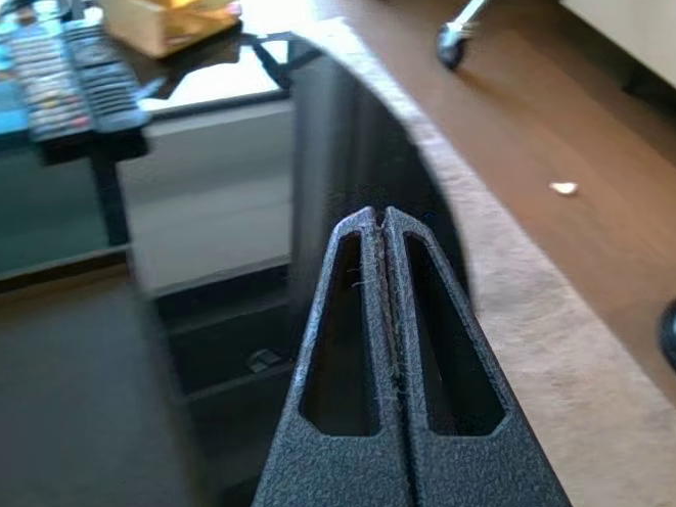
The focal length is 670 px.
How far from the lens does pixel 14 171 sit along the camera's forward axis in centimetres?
54.9

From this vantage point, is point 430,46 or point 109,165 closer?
point 109,165

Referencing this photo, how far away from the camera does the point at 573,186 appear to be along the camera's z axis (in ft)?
4.318

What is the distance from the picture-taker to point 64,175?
550 millimetres

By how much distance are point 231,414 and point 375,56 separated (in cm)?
132.5

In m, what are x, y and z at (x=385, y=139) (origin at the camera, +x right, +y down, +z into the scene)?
(0.042, -0.102, 0.608)

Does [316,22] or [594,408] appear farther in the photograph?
[316,22]

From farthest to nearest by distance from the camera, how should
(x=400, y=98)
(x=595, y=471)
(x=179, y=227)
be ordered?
(x=400, y=98), (x=595, y=471), (x=179, y=227)

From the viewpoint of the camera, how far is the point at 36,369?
1.362ft

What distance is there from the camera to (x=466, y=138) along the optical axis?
139.9 centimetres

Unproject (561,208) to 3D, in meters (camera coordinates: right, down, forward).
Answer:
(0.421, -0.084, 1.272)

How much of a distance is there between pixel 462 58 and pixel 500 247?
0.603 metres

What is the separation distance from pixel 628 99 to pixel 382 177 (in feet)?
3.869

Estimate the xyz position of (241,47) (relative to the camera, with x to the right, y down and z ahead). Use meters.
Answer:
(-0.100, -0.214, 0.700)

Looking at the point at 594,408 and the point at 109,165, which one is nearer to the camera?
the point at 109,165

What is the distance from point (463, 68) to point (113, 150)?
1.174m

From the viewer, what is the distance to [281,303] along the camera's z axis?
18.47 inches

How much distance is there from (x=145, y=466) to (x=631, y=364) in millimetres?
852

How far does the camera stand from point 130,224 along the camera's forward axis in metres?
0.512

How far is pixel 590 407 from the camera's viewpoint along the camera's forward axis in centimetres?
96.1

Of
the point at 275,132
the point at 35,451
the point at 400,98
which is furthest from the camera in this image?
the point at 400,98

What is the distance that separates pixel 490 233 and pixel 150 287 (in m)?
0.835

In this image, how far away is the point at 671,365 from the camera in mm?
1030
